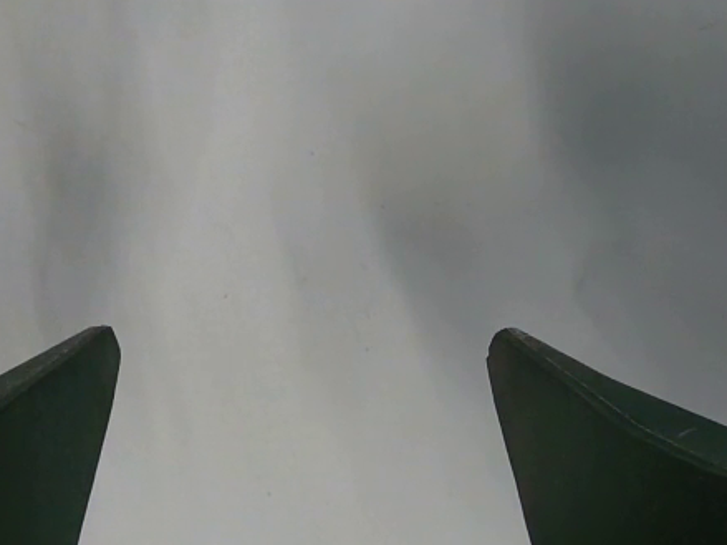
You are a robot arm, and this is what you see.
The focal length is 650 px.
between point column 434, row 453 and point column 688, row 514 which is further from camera It's point column 434, row 453.
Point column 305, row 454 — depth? It's about 25.7 centimeters away.
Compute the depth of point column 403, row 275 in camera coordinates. That's 21.7 centimeters.
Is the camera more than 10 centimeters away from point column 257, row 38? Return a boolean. true
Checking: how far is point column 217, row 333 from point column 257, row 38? Estimated: 12.1 centimeters.
